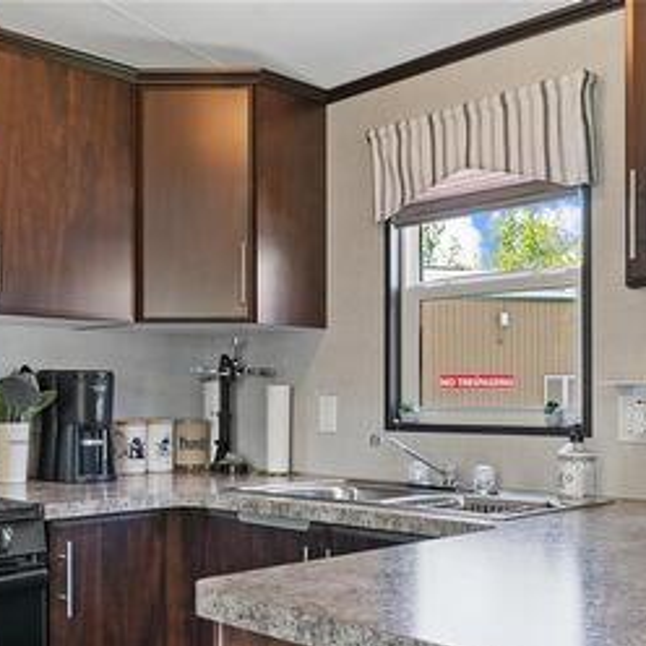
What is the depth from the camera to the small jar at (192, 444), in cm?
325.6
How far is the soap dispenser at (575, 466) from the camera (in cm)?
232.8
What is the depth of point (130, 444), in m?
3.055
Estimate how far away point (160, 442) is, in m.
3.129
